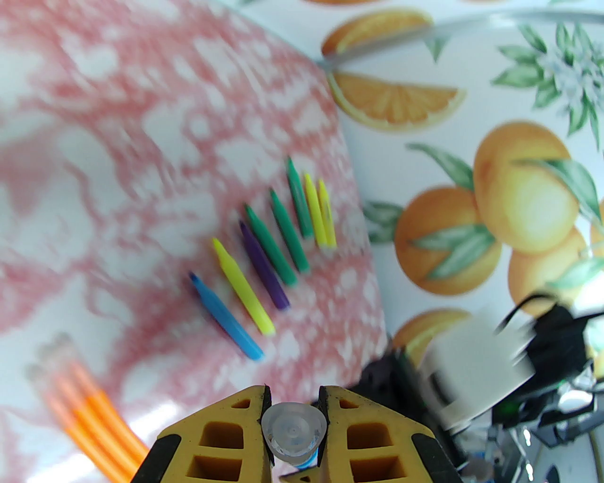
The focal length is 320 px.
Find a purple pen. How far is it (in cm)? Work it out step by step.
Position in the image: (263, 267)
Opposite edges: (239, 222), (284, 309)
Span in pixels = sqrt((284 - 239)^2 + (309 - 222)^2) = 98 px
Real span: about 11.3 cm
Distance from the camera = focal length * real span / span in pixels = 320 * 11.3 / 98 = 36.9 cm
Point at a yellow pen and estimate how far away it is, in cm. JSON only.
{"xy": [236, 277], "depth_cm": 30.6}
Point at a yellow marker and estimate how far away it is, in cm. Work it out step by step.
Position in the image: (323, 196)
Opposite edges: (321, 179), (332, 247)
Span in pixels = sqrt((332 - 321)^2 + (247 - 179)^2) = 69 px
Real span: about 11.5 cm
Distance from the camera = focal length * real span / span in pixels = 320 * 11.5 / 69 = 53.3 cm
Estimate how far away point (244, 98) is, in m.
0.39
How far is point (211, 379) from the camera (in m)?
0.27
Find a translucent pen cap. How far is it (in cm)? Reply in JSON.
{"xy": [294, 428], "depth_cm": 6.4}
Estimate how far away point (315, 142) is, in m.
0.56
